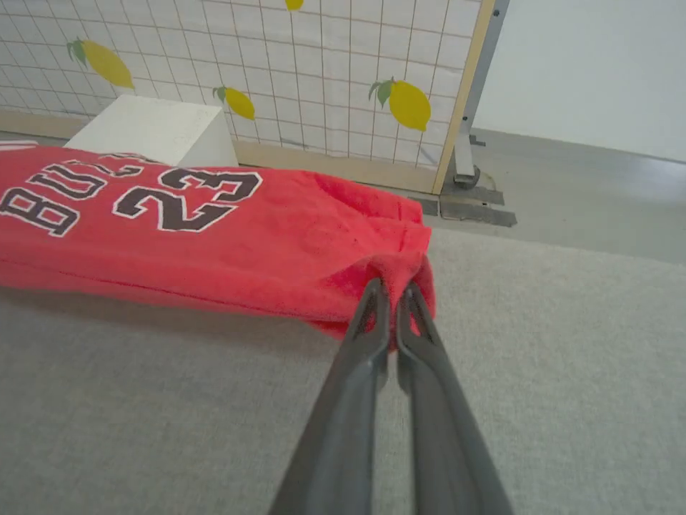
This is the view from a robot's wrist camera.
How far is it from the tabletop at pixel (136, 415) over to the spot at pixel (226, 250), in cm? about 9.8 centimeters
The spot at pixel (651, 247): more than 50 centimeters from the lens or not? yes
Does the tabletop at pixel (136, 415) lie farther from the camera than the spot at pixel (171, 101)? no
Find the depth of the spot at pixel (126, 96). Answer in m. about 0.766 meters
